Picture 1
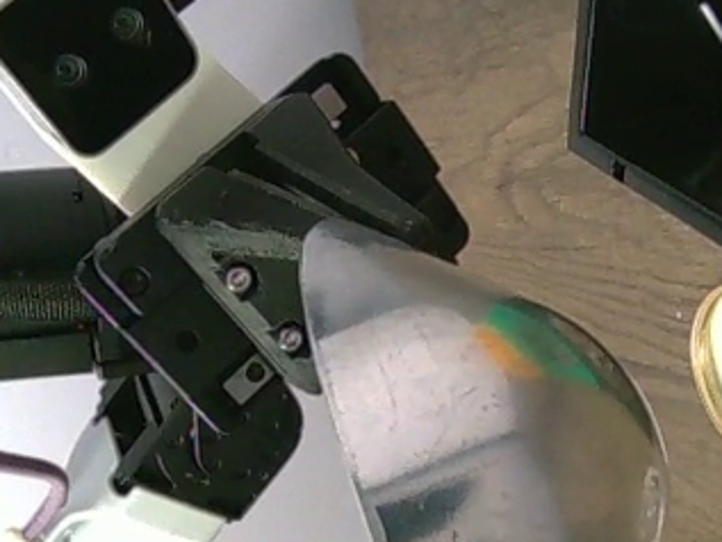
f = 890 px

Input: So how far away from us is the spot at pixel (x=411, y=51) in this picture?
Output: 0.682m
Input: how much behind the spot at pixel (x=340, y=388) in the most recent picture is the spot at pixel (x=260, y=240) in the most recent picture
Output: 0.107m
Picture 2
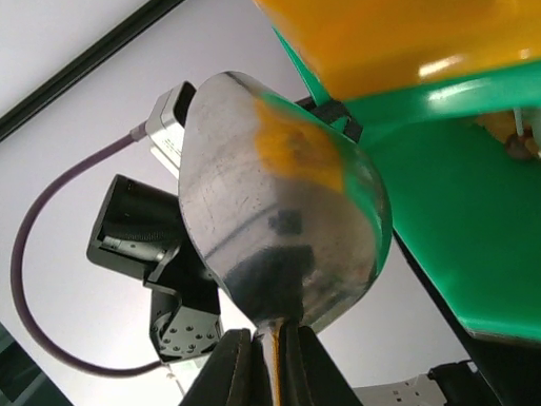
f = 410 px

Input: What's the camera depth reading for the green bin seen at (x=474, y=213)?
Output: 0.196m
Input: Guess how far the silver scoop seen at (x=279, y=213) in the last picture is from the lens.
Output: 0.092m
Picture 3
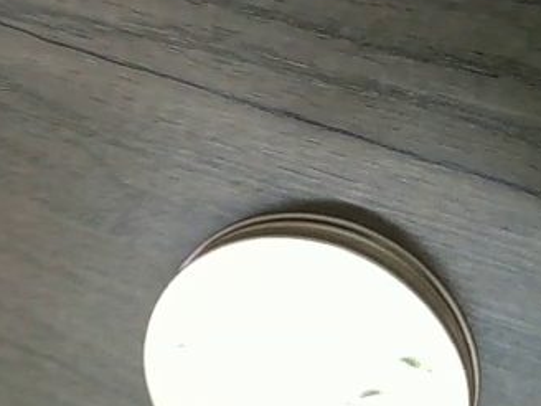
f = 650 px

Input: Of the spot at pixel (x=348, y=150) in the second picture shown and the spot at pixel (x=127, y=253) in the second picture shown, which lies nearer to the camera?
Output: the spot at pixel (x=348, y=150) in the second picture shown
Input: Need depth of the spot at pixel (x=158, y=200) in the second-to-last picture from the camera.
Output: 0.310m
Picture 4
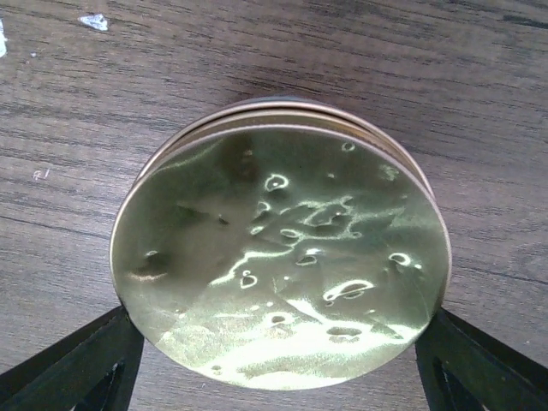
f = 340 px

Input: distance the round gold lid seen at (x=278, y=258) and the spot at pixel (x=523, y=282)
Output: 0.150m
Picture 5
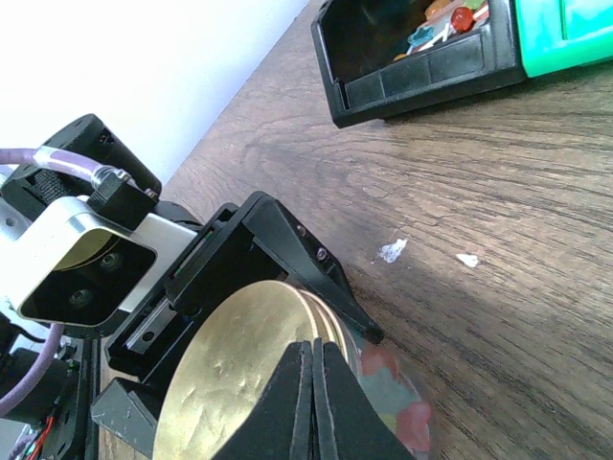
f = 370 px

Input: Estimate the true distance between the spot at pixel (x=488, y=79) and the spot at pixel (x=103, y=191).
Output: 0.180m
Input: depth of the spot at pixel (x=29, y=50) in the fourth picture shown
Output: 0.129m
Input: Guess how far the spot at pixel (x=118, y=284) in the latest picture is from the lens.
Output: 0.162m
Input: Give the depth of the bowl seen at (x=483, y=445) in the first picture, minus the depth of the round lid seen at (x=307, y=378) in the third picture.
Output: -0.056m
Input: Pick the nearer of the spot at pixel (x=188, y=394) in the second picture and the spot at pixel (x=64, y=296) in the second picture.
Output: the spot at pixel (x=188, y=394) in the second picture
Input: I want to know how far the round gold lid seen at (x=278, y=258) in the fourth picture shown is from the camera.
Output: 0.079m
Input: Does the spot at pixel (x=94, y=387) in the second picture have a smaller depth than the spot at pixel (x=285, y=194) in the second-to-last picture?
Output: no
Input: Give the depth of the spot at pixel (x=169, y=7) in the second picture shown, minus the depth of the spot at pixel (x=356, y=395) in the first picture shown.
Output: 0.641m
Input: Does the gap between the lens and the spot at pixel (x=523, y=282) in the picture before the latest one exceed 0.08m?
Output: yes
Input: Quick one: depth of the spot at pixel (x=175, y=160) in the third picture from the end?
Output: 0.164m
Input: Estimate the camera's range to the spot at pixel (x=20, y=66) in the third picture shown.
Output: 0.169m
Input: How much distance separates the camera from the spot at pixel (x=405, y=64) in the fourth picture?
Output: 0.128m
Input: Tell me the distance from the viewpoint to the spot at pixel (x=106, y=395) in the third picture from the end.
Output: 0.193m
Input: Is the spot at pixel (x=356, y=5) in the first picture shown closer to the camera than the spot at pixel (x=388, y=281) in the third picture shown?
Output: no
